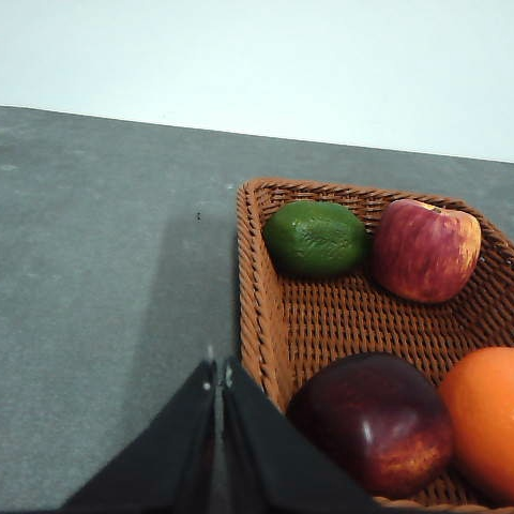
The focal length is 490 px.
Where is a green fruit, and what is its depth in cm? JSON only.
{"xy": [316, 238], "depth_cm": 34.9}
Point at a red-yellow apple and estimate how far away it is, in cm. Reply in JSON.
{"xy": [425, 248], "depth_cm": 32.9}
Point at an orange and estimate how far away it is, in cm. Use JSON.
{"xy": [504, 418], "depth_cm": 20.8}
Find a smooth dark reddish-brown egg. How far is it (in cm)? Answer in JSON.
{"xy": [371, 423], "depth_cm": 19.4}
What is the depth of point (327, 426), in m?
0.200
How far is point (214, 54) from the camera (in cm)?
66.6
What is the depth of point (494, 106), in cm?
70.3
